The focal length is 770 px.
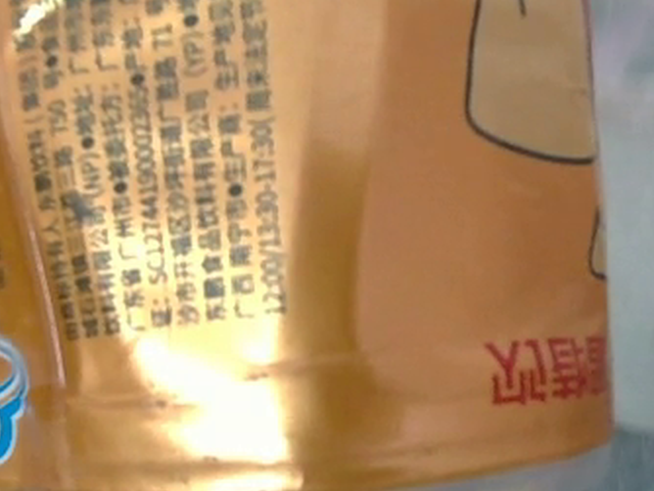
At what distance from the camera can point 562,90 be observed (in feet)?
0.185

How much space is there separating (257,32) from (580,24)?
2.5cm

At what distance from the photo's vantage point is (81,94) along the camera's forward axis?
0.052m

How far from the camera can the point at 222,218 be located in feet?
0.165

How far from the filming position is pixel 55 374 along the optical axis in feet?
0.181

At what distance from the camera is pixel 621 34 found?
164 millimetres

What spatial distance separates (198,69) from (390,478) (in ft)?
0.097

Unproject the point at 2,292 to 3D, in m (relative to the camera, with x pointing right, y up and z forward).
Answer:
(-0.024, -0.004, 0.058)

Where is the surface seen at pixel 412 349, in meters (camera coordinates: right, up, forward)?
(0.006, -0.007, 0.051)

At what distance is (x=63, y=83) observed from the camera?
0.052 m

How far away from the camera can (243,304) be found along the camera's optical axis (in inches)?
1.97

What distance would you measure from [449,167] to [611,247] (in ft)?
0.686

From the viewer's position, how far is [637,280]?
256mm

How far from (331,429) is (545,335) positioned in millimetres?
17

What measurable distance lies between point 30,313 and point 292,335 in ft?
0.067

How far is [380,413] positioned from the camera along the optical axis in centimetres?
5.0

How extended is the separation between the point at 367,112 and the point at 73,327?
0.025 metres

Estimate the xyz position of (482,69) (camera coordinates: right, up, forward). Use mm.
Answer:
(11, 12, 53)
